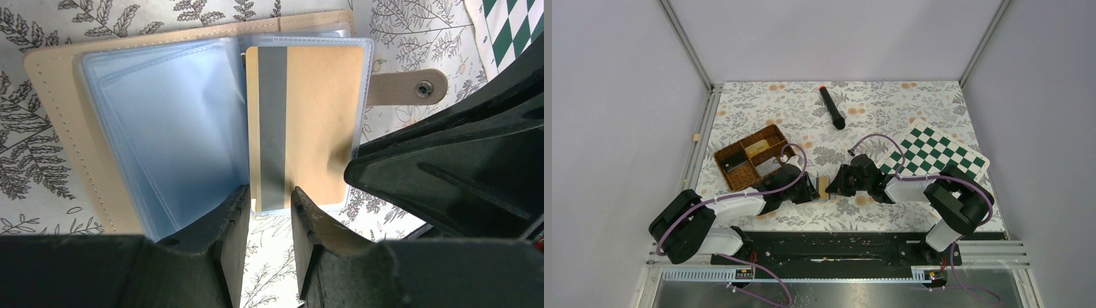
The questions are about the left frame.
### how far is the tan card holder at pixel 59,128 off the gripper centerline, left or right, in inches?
From here, 3.0 inches left.

